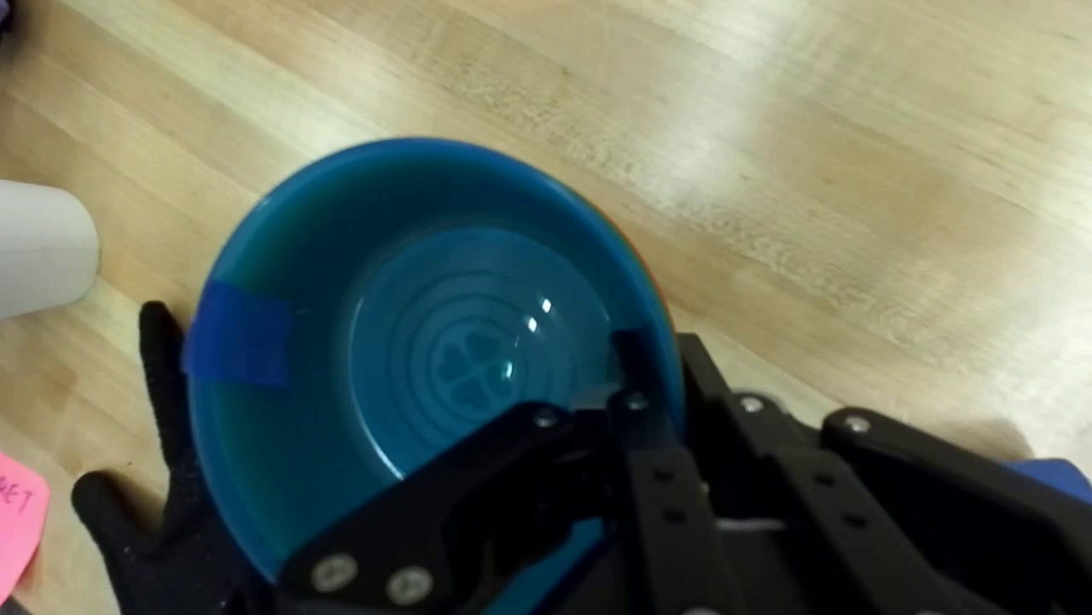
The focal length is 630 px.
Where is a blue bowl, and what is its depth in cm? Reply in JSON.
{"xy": [441, 278], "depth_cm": 19.0}
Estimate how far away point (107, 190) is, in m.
0.305
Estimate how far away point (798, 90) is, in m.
0.206
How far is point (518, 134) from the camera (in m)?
0.237
